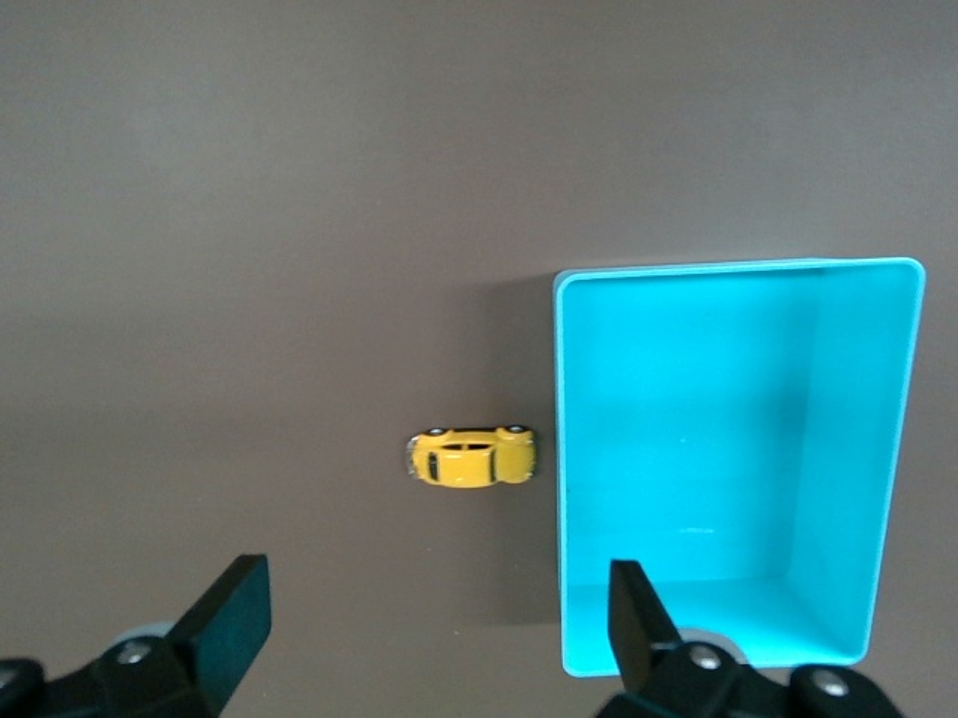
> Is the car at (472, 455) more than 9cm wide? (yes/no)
No
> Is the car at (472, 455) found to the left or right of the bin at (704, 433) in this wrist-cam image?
left
